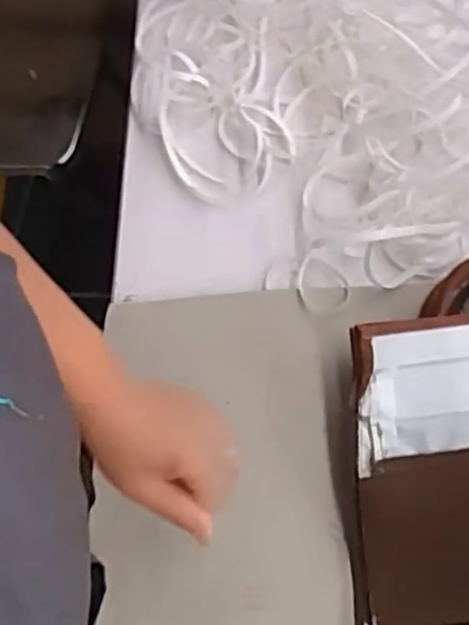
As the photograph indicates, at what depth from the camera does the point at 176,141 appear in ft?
2.163

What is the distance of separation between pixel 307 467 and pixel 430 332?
143mm

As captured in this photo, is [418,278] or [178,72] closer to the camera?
[418,278]

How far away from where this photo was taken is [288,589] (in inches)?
19.30

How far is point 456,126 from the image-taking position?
1.779 feet

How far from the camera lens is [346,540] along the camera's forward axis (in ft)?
1.600

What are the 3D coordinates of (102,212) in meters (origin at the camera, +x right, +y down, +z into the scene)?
(-0.211, -0.171, 1.110)

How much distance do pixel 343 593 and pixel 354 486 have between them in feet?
0.243

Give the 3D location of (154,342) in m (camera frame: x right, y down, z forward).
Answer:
(-0.063, 0.023, 0.574)

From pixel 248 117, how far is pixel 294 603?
1.424 ft

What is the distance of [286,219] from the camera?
2.018ft

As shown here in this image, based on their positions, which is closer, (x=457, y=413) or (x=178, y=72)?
(x=457, y=413)

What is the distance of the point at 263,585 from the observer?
49.4cm

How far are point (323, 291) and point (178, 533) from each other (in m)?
0.222

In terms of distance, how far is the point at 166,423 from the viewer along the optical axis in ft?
1.345

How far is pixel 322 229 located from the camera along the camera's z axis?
55.8 cm

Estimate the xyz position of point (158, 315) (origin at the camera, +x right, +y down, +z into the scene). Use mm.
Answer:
(-62, -1, 584)

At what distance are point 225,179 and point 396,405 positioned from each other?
0.293m

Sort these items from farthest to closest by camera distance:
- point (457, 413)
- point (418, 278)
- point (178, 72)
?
point (178, 72), point (418, 278), point (457, 413)

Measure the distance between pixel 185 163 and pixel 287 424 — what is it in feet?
0.929

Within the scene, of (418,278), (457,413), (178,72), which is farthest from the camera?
(178,72)

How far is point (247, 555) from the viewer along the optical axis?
1.640 ft
